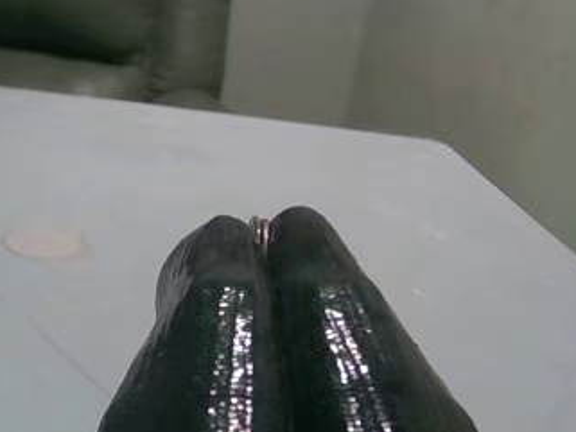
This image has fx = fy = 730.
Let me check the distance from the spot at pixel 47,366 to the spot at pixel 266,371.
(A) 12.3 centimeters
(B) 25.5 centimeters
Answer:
B
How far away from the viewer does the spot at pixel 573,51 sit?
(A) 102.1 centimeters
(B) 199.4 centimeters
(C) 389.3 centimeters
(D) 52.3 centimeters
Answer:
A
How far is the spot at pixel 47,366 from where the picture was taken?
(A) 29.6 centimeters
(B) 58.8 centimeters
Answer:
A
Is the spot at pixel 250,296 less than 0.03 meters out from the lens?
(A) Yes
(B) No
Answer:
B
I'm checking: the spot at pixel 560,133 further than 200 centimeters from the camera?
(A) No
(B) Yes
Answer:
A
